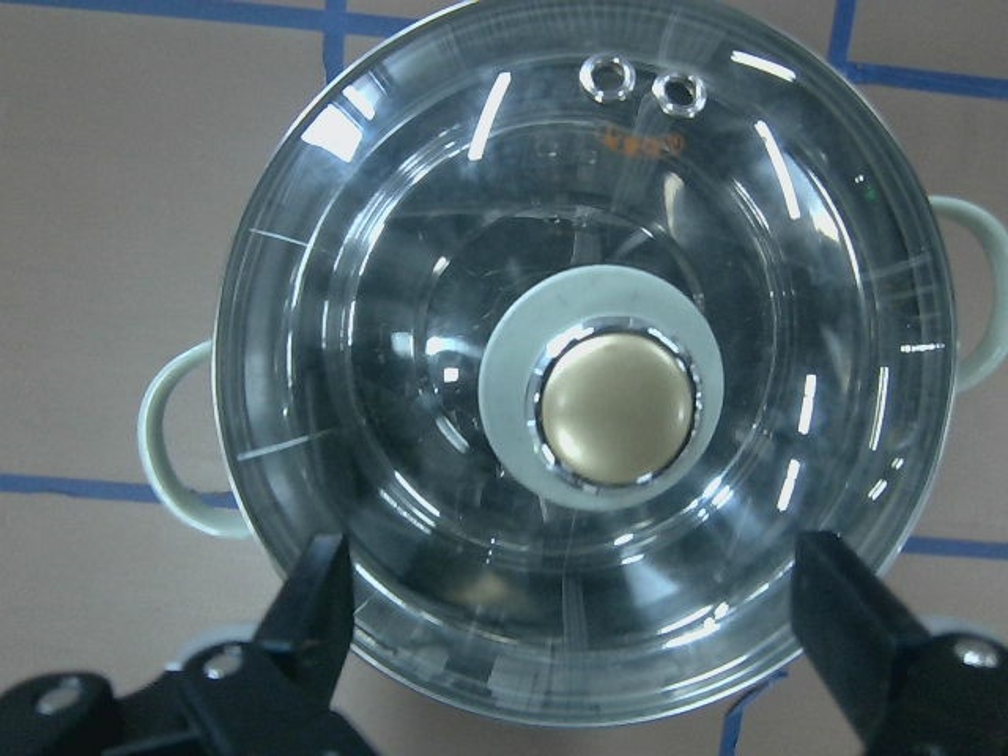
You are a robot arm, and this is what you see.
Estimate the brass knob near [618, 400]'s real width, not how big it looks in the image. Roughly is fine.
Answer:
38 millimeters
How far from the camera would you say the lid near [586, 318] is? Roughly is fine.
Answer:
191 millimeters
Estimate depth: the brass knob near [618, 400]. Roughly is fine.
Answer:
181 millimeters
